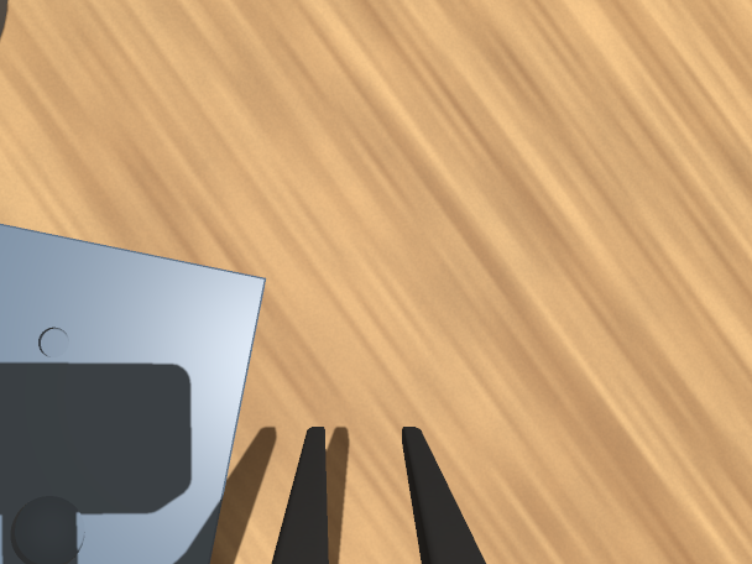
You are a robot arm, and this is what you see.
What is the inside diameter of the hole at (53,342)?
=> approximately 0.7 cm
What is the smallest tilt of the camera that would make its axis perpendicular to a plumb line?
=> approximately 77 deg
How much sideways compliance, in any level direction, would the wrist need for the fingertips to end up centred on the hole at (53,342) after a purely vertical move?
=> approximately 6.9 cm
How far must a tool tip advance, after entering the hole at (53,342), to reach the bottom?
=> approximately 0.3 cm
